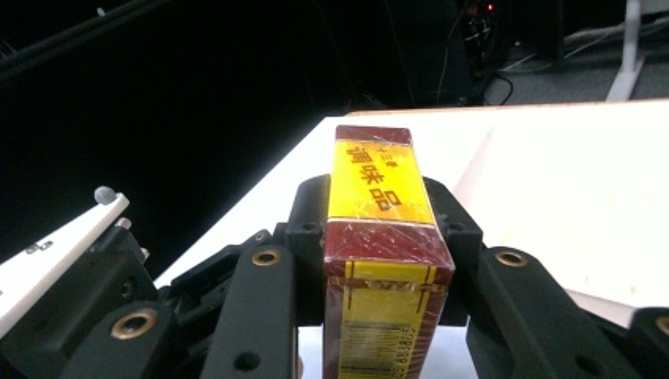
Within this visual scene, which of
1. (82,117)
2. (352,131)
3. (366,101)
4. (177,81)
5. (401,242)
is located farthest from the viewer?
(366,101)

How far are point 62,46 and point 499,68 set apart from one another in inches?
76.94

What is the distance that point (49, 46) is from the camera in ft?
2.587

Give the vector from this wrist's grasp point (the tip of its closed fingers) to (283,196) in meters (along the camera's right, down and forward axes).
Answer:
(-0.089, 0.006, 0.433)

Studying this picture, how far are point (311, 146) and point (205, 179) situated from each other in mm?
608

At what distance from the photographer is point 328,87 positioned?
1568 millimetres

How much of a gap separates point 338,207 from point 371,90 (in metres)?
1.661

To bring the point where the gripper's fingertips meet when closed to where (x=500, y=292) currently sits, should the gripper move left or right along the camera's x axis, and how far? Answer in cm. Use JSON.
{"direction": "right", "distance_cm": 2.1}

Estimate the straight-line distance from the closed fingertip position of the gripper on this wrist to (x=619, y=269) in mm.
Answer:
202

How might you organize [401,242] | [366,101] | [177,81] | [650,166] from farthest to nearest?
[366,101] > [177,81] > [650,166] > [401,242]

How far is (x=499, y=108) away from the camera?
0.500 m

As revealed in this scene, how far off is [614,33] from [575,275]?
2.102 m

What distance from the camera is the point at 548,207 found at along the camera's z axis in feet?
0.872

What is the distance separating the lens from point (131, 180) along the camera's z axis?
94.0 centimetres

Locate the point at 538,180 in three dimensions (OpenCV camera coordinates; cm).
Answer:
(17.1, -0.7, 28.4)

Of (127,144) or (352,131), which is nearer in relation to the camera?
(352,131)

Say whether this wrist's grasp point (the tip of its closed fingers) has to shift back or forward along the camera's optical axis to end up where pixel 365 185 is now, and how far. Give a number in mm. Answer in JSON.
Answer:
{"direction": "back", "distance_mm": 41}

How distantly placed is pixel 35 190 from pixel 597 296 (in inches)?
40.65

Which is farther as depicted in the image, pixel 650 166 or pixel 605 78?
pixel 605 78

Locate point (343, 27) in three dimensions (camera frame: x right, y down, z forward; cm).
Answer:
(4.0, -69.4, 147.1)

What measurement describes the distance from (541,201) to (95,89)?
997 millimetres

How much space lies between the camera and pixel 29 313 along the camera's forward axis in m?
0.108

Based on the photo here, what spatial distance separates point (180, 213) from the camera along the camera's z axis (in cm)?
105.6

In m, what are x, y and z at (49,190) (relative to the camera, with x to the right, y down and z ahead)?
(-0.675, 0.003, 0.808)

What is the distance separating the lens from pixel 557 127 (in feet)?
0.956

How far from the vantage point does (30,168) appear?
0.777 m

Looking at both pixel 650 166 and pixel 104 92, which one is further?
pixel 104 92
